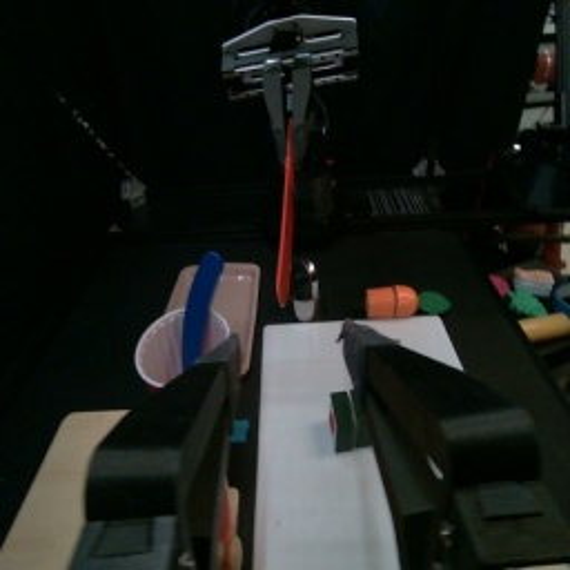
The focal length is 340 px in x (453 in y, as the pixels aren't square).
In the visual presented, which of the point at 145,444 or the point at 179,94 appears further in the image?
the point at 179,94

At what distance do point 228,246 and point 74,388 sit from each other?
378 mm

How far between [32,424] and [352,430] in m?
0.443

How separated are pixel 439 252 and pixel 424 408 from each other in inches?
28.32

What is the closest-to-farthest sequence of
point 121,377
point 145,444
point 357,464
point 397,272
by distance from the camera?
point 145,444
point 357,464
point 121,377
point 397,272

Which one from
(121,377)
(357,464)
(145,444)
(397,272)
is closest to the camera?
(145,444)

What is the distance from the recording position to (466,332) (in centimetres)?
56.5

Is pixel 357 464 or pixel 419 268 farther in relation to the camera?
pixel 419 268

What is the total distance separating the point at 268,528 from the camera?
36.8 centimetres

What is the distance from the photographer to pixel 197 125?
81.2 centimetres

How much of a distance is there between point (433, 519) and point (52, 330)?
684 millimetres

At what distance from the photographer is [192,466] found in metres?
0.078

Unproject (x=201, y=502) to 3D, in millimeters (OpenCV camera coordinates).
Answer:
(-26, 49, 104)

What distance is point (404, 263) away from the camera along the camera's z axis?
71.4 cm

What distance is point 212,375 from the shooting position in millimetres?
104

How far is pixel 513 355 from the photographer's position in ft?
1.723

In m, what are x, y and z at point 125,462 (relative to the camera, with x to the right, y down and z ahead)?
(-0.035, 0.028, 0.073)

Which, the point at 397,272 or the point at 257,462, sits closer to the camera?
the point at 257,462

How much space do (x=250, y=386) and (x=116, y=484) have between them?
44.5 centimetres

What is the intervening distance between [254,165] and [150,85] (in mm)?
272

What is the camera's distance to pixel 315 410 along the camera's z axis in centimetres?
47.1

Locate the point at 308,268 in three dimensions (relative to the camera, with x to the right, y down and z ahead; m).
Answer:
(0.036, -0.023, 0.579)

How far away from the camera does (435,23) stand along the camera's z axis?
726 millimetres
